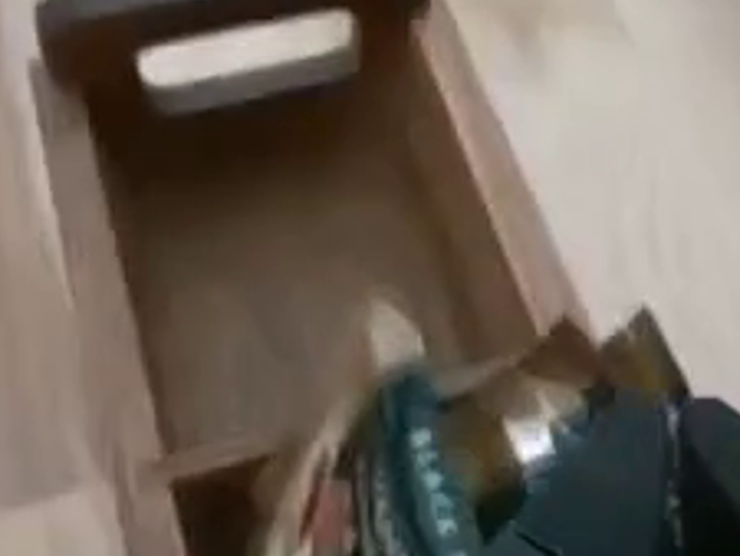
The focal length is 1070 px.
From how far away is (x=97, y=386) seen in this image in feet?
0.58

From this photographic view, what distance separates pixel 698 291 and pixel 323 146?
90 mm

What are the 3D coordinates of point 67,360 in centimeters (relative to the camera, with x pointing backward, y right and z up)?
(-23.1, -5.9, -1.7)

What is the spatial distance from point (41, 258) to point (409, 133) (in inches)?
3.25

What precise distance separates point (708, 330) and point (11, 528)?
14.7 cm

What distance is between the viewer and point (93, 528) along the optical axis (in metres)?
0.22

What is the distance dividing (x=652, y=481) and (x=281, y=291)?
153mm

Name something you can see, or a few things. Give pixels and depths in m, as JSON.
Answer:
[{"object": "beige tea bag", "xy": [393, 488], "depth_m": 0.153}]

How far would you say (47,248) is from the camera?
0.794 feet

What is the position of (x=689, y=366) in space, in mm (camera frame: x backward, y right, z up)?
(-230, 71, -20)

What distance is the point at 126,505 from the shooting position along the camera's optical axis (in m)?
0.17

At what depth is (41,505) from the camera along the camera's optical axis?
21.8 centimetres

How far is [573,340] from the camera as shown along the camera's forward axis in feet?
0.53

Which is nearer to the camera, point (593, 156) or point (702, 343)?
point (702, 343)

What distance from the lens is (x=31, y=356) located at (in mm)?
231

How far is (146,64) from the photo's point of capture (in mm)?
221

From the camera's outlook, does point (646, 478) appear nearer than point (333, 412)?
Yes
